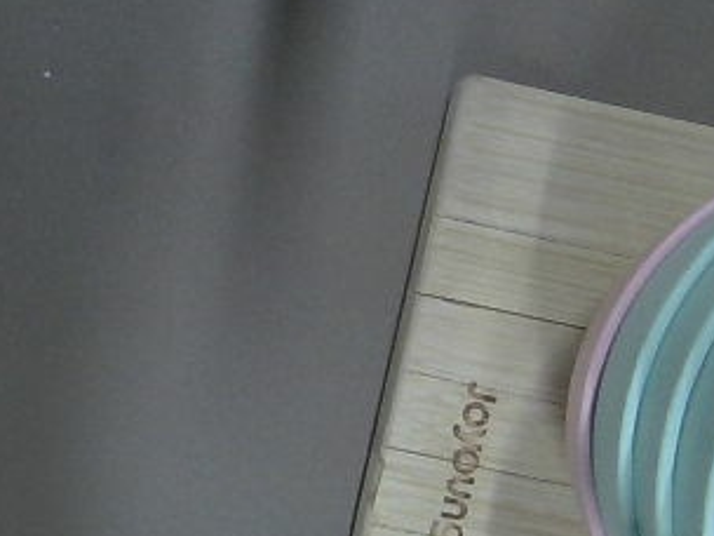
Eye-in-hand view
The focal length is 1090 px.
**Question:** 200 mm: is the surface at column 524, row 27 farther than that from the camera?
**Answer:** Yep

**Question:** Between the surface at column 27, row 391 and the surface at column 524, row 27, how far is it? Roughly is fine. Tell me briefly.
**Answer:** Straight line: 183 mm.

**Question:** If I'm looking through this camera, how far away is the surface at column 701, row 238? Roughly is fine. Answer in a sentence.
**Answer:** The depth is 245 mm.

